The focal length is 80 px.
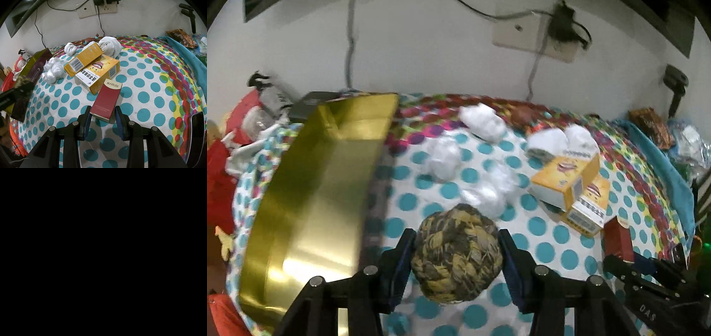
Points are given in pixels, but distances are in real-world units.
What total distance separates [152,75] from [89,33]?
33.3 centimetres

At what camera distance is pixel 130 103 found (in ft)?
0.44

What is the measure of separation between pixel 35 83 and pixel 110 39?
0.973 feet

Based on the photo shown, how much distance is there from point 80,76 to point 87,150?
0.445ft

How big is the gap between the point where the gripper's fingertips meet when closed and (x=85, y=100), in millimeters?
44

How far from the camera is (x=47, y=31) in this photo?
0.29 metres

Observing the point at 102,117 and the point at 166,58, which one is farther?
the point at 166,58

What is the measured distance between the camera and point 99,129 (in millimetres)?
119

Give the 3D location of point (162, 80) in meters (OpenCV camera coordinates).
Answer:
(0.137, -0.017, 0.145)

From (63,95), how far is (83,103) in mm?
58

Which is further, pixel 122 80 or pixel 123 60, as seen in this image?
pixel 123 60

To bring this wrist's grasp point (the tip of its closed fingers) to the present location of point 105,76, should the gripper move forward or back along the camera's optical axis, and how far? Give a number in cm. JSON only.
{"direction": "forward", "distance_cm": 2.0}

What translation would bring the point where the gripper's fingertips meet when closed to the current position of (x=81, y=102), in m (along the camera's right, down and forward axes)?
(-0.044, -0.008, 0.024)

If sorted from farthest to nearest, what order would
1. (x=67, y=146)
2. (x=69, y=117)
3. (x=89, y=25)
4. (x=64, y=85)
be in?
(x=89, y=25) > (x=64, y=85) > (x=69, y=117) > (x=67, y=146)

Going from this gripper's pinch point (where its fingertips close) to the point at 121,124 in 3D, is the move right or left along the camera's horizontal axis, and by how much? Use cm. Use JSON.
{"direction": "right", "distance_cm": 1.8}

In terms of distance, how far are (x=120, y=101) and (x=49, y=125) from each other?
0.532 ft

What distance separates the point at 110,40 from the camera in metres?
0.18

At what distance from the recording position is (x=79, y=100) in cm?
15.5

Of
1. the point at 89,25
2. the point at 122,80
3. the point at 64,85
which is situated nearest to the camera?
the point at 122,80

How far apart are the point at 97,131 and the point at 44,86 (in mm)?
213

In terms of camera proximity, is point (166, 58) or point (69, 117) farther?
point (166, 58)

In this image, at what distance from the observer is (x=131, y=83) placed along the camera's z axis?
15.7 centimetres

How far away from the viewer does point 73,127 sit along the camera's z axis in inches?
2.68

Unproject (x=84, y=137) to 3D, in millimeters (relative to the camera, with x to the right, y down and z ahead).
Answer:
(-18, 47, 64)

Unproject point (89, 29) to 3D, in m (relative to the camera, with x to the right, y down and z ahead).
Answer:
(-0.068, -0.275, 0.296)

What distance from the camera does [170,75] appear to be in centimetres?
14.6

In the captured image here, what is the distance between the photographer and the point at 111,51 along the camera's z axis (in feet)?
0.57
